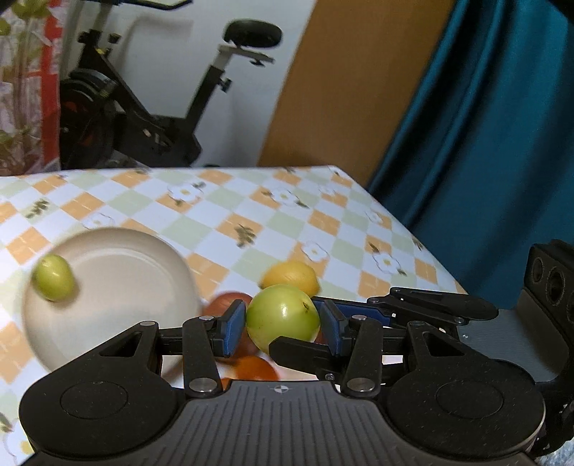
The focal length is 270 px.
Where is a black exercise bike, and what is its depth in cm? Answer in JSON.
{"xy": [94, 130], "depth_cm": 84.6}
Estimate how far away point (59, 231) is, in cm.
26.6
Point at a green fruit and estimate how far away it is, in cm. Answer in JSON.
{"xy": [282, 311], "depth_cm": 14.4}
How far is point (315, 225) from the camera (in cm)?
45.4
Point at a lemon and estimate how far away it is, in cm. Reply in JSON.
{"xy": [297, 274], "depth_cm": 28.0}
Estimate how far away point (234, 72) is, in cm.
100.4
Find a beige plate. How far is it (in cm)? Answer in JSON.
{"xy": [130, 275], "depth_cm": 26.0}
